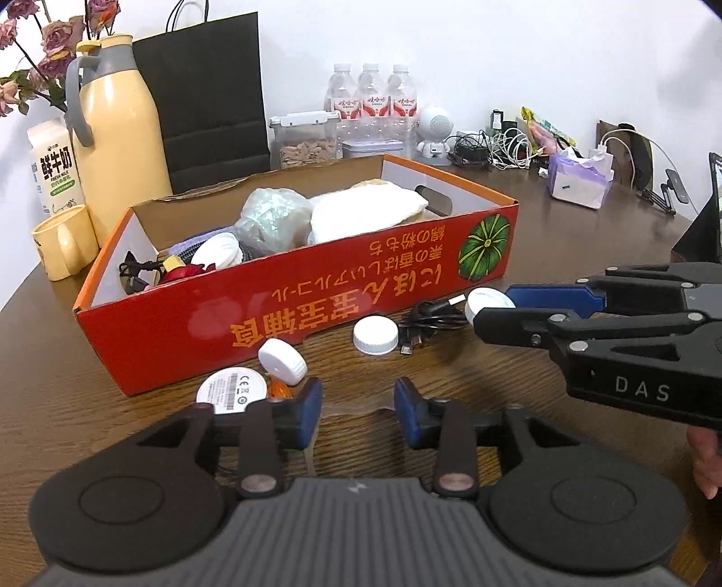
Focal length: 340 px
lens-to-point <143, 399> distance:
17.8 centimeters
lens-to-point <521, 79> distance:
67.9 centimeters
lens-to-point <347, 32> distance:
52.4 centimeters
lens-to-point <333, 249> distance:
19.1 centimeters
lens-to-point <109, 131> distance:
30.2 centimeters
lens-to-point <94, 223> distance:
36.1 centimeters
